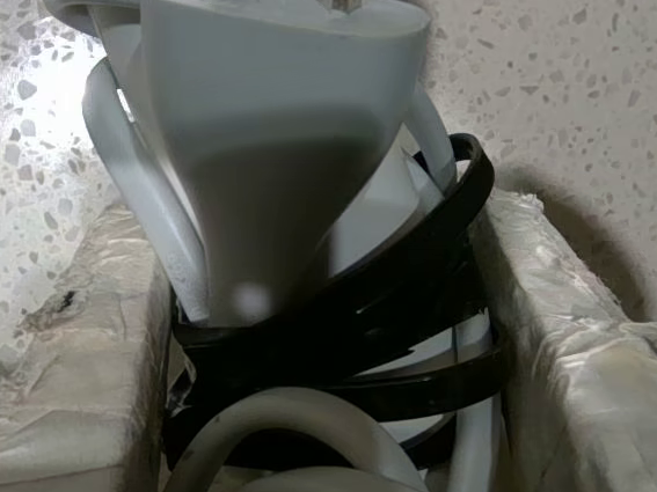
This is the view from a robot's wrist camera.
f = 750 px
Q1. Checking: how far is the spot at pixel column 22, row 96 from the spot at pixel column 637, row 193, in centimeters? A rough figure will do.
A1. Approx. 19 centimeters.

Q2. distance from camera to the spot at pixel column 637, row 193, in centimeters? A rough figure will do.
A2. Approx. 25 centimeters.

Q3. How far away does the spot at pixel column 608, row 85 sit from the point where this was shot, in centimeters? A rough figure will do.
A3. Approx. 24 centimeters.

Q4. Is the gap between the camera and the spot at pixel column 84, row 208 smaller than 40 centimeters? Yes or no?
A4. Yes.

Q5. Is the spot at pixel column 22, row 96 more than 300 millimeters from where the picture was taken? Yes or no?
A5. No.

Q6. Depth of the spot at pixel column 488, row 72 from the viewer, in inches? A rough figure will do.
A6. Approx. 9 inches.

